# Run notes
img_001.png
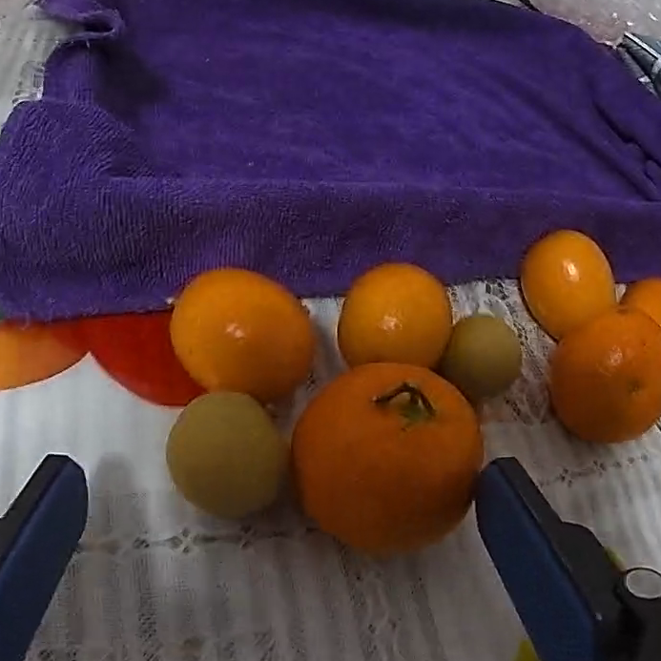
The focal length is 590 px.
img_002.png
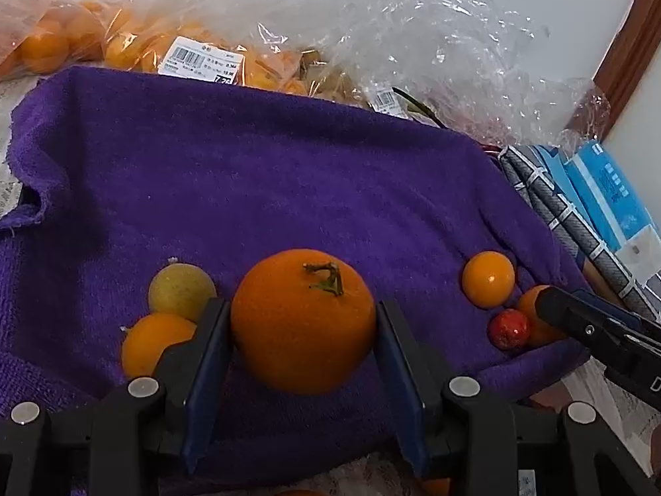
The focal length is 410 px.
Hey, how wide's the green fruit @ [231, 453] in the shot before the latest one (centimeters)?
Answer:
Approximately 2.8 centimetres.
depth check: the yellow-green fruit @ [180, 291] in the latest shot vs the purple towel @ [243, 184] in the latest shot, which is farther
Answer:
The purple towel.
